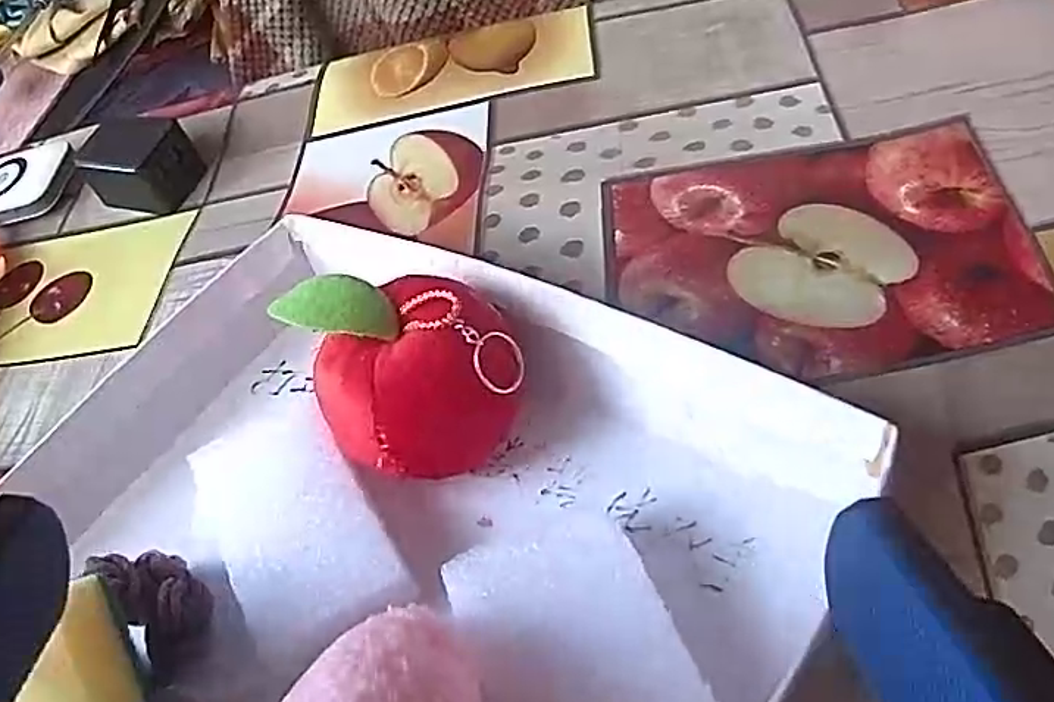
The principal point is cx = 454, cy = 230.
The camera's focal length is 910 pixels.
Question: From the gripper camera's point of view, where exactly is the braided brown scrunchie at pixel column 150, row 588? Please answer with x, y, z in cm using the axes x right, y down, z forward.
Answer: (-9.2, 10.8, 25.6)

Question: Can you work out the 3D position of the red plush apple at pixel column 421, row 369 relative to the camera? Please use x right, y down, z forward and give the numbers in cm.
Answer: (-0.8, 3.9, 26.9)

